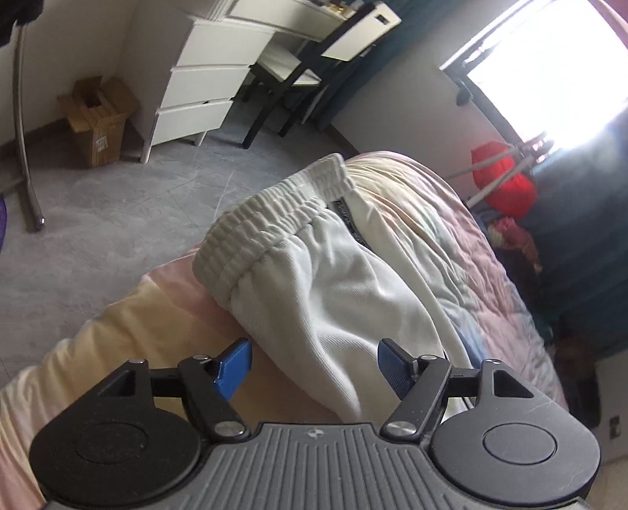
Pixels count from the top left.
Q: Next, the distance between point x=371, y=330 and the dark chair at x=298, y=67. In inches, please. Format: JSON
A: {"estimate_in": 46.5}
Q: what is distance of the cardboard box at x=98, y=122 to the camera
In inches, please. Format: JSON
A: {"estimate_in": 26.5}
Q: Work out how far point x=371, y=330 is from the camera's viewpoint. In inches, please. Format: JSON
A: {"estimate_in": 9.9}
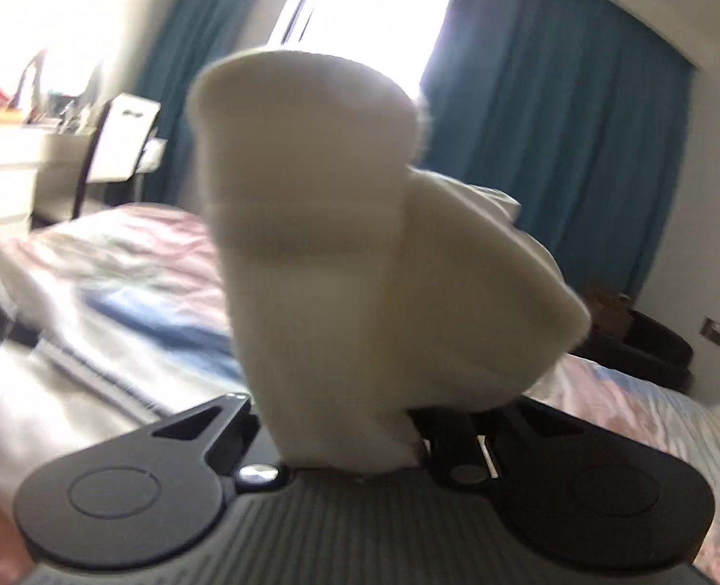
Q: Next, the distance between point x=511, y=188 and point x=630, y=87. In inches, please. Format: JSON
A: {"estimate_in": 38.3}
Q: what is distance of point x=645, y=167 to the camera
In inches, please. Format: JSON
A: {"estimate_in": 55.4}
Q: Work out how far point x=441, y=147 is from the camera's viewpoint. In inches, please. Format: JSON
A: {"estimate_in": 60.7}
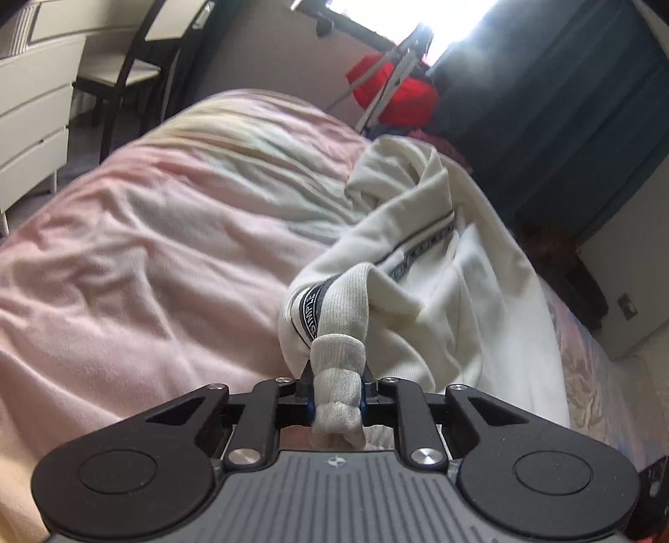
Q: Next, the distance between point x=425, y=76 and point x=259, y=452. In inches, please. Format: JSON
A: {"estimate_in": 57.5}
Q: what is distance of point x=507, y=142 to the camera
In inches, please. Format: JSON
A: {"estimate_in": 56.4}
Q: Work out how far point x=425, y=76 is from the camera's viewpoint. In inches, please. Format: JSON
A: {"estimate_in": 42.5}
